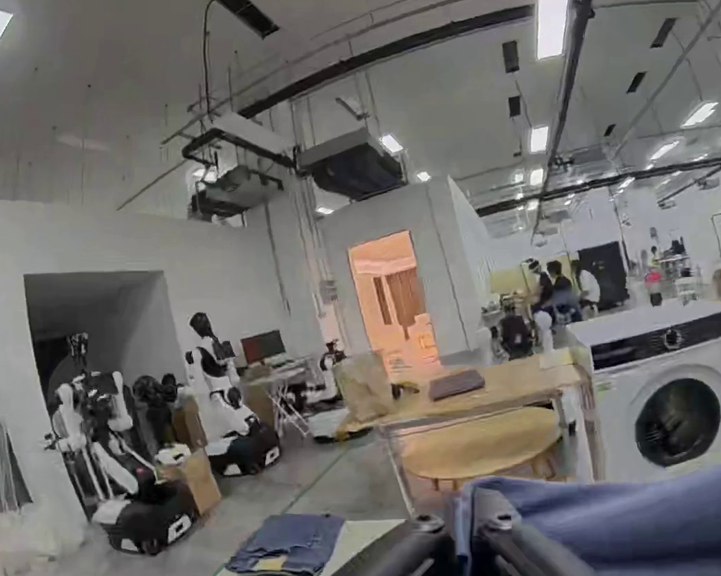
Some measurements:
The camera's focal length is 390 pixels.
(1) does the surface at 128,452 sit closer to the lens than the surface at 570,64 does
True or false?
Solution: True
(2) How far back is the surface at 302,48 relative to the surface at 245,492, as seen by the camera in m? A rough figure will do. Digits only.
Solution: 2.3
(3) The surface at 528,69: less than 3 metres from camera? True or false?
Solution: False
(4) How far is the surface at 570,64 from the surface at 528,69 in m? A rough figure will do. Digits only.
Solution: 3.0
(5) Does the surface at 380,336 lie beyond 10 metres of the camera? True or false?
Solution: False
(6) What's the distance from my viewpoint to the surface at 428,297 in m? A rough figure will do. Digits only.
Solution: 6.3
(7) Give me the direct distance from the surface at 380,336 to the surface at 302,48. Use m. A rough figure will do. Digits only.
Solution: 5.0
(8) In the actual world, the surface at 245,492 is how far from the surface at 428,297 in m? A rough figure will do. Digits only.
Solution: 4.2
